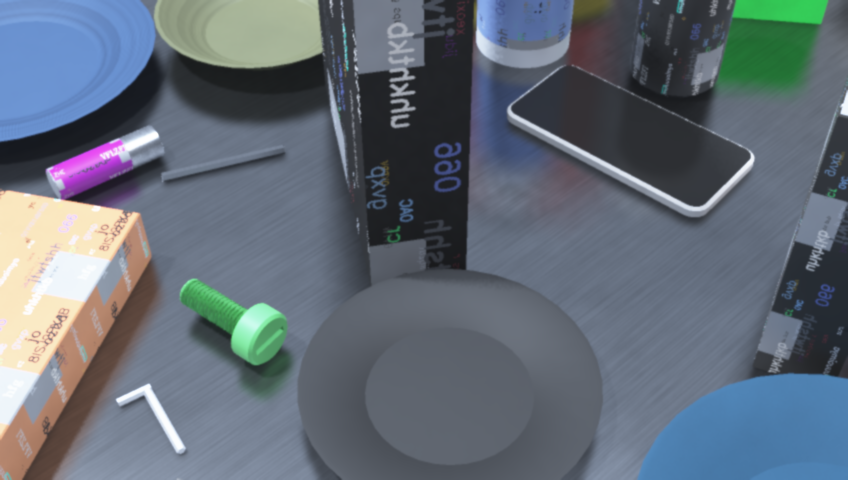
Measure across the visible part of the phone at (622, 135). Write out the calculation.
Real size ≈ 15.1 cm
Edges: (530, 89), (730, 189)
Size in the image = √((730 − 530)² + (189 − 89)²) = 224 px
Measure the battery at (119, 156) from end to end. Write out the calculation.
Real size ≈ 7.2 cm
Edges: (51, 186), (159, 139)
Size in the image = √((159 − 51)² + (186 − 139)²) = 118 px
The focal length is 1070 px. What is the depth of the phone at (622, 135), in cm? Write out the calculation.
Depth = focal length × real size / size in the image = 1070 × 15.1 / 224 = 72.1 cm
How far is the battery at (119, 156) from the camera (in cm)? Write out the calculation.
Depth = focal length × real size / size in the image = 1070 × 7.2 / 118 = 65.3 cm
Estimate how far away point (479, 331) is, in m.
0.580
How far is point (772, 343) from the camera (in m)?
0.549
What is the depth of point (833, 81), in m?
0.740
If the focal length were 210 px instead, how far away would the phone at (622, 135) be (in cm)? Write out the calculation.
Depth = focal length × real size / size in the image = 210 × 15.1 / 224 = 14.2 cm
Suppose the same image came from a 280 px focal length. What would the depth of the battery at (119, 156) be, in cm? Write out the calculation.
Depth = focal length × real size / size in the image = 280 × 7.2 / 118 = 17.1 cm
